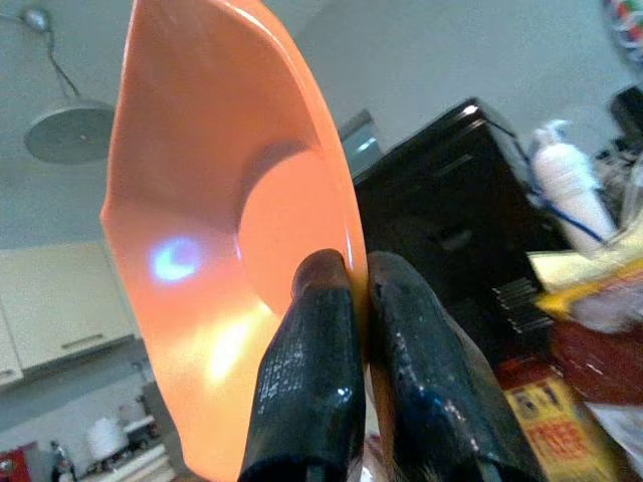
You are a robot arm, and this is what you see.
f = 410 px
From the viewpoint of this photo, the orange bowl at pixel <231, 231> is 19.0 cm away.
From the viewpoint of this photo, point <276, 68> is 9.5 cm away.
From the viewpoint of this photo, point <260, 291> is 18.4 cm away.
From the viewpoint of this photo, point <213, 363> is 19.2 cm away.
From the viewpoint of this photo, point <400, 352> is 6.1 cm away.
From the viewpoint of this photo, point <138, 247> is 20.4 cm away.
